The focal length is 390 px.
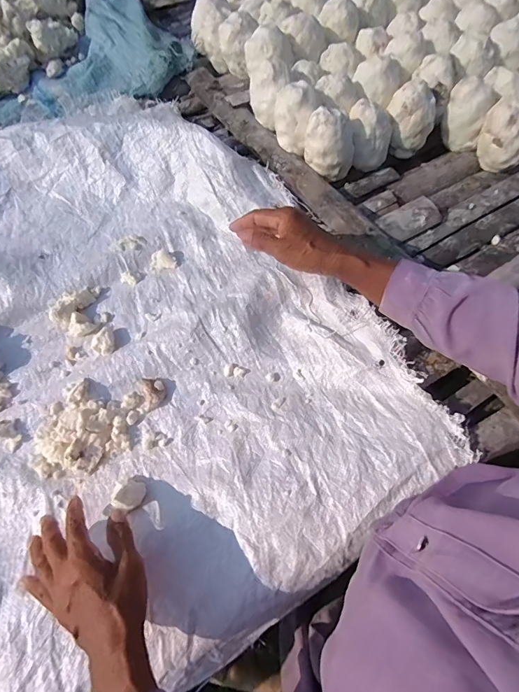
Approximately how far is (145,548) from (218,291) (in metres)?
0.358

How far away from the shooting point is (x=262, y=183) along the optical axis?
0.642 meters

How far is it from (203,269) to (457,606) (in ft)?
1.733

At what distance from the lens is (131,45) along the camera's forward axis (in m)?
0.778

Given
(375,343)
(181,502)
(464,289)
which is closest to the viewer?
(464,289)

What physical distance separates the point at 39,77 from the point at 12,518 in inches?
33.81

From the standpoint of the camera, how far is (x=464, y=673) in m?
0.182

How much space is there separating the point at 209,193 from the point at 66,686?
0.648 metres

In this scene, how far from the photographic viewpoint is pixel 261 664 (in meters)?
0.956

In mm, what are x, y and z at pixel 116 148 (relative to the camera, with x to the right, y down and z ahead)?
(-250, -345, 667)

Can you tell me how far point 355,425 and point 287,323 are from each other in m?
0.174

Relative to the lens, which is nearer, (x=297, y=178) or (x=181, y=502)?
(x=181, y=502)

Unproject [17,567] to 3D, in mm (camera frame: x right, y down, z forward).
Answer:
(-280, 256, 450)

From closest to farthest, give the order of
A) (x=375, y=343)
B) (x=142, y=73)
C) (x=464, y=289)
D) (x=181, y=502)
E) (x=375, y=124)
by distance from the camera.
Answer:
(x=464, y=289) < (x=181, y=502) < (x=375, y=343) < (x=375, y=124) < (x=142, y=73)

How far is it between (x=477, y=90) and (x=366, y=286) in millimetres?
442

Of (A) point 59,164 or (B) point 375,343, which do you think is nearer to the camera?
(B) point 375,343

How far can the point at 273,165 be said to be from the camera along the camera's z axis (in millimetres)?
661

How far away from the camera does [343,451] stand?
467mm

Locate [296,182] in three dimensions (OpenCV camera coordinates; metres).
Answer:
(0.061, -0.269, 0.640)

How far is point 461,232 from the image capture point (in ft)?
2.026

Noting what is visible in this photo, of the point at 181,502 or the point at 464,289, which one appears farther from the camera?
the point at 181,502

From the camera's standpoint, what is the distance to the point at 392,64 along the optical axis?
0.660 meters

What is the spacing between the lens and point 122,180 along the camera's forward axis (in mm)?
678
